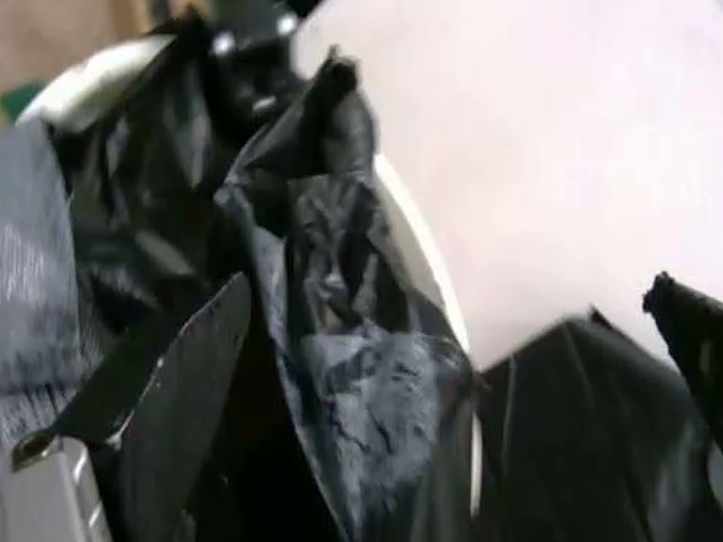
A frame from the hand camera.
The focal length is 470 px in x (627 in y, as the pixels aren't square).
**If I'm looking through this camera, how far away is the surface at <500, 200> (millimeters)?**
603 mm

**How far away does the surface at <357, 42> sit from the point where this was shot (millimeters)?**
841 mm

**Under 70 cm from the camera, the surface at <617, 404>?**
Yes

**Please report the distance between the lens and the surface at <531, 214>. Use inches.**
22.6 in

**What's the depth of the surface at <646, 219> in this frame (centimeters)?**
49.1 cm

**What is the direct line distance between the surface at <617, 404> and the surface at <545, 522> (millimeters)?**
112 mm

